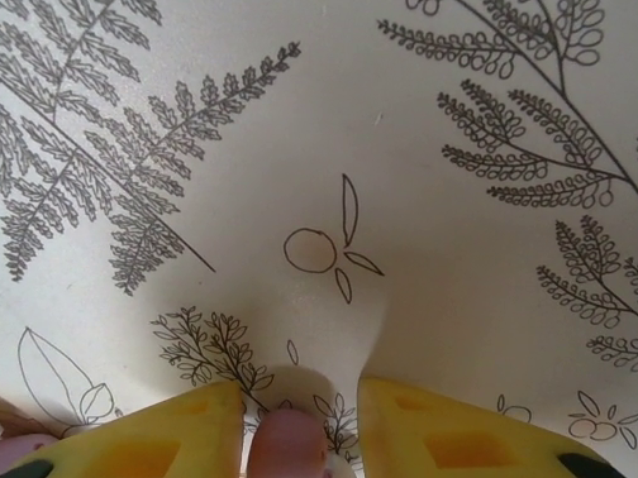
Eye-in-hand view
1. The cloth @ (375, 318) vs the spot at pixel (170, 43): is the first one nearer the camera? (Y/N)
N
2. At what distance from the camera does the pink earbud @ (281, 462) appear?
9.0 cm
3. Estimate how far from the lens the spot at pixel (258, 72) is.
6.3 cm
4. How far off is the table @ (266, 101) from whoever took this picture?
6.5 cm
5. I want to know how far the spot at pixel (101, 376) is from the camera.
9.4 cm
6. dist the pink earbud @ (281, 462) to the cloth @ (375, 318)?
3.2 cm
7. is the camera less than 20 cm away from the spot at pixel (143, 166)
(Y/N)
Y
